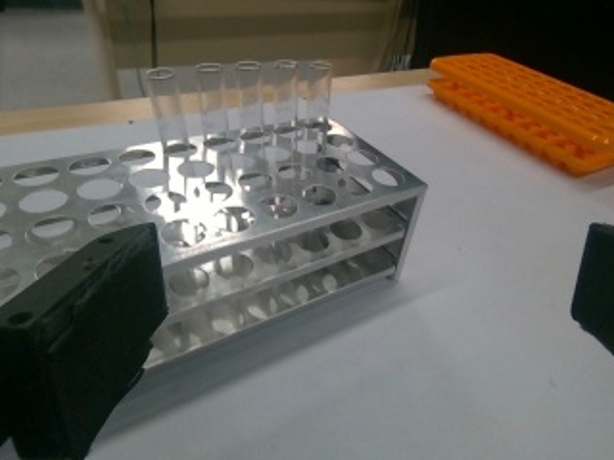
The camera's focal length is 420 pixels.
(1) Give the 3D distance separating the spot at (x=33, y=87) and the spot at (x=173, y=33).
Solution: approx. 110.1 cm
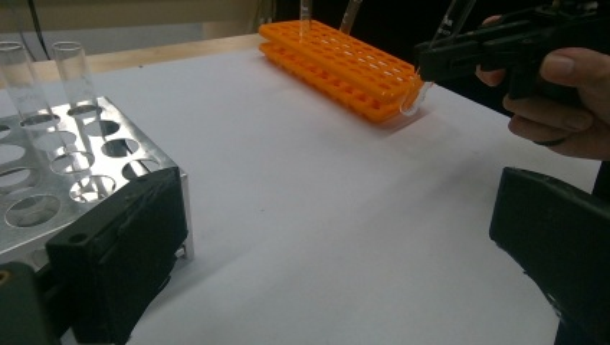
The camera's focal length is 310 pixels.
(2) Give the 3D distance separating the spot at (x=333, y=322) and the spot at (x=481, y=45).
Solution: approx. 22.7 cm
